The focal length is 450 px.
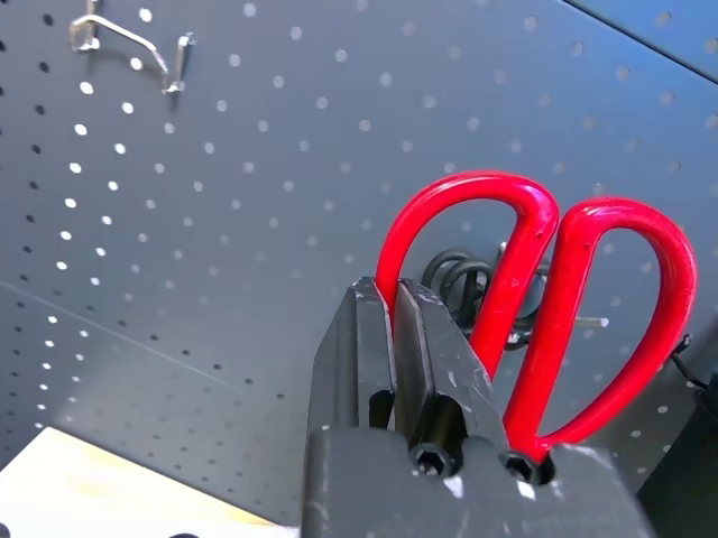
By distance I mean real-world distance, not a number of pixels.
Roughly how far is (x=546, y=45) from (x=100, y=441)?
0.425 m

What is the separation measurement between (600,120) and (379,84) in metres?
0.106

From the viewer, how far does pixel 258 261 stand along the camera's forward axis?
269 mm

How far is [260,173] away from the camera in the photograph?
0.243 m

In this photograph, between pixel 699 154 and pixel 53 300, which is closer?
pixel 699 154

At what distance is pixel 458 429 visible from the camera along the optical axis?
0.250 feet

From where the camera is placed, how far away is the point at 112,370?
330mm

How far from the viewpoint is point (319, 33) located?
0.207m

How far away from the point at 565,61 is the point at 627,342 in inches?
6.37

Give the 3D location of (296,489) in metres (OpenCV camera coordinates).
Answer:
(-0.049, 0.177, 0.360)

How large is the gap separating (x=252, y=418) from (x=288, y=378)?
0.053m

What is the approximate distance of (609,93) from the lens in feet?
0.658

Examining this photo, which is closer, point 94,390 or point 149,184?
point 149,184

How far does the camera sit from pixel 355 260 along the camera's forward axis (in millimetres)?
258

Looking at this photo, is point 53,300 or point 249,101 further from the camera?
point 53,300

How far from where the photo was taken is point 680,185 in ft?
0.701

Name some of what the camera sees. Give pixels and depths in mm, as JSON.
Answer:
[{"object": "bare metal hook", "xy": [123, 33], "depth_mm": 219}]

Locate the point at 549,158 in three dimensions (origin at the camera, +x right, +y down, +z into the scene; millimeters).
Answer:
(96, -57, 217)
